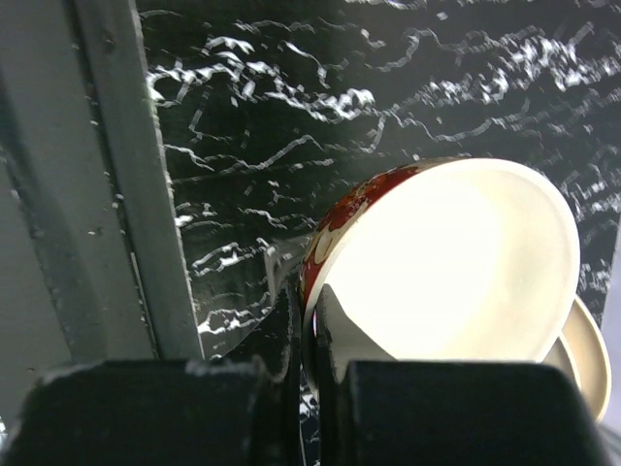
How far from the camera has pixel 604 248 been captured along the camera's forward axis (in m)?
0.64

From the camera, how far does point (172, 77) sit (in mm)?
291

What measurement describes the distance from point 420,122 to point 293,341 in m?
0.37

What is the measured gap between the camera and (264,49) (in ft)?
1.04

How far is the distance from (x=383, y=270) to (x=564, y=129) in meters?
0.49

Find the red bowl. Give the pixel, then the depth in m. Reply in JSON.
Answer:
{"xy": [446, 262], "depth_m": 0.177}

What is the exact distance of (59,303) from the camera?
11.61 inches

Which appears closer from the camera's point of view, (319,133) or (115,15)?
(115,15)

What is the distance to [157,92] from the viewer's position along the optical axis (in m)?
0.29

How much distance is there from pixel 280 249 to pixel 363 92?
0.17 metres

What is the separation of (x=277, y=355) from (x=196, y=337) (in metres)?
0.31

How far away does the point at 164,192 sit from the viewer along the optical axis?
0.31 meters

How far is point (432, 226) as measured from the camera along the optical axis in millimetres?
169

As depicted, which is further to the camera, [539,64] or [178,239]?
[539,64]

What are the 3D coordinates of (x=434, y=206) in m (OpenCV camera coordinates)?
(0.052, -0.013, 0.163)

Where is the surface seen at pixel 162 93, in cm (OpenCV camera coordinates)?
(-11.7, -11.1, 29.2)

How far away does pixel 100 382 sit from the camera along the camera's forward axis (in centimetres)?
3.2

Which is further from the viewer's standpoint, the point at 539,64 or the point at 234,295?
the point at 539,64
